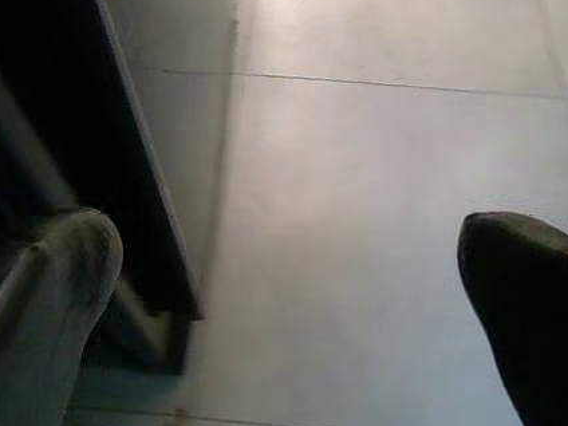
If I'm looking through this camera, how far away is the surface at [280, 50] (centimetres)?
101.6 cm.
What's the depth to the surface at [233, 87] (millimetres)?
967 mm.
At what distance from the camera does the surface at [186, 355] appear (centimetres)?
77.0 cm.
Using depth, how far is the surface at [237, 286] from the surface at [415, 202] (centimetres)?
30.7 cm.
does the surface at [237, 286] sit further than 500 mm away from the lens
Yes.
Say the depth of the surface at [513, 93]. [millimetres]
972 mm.
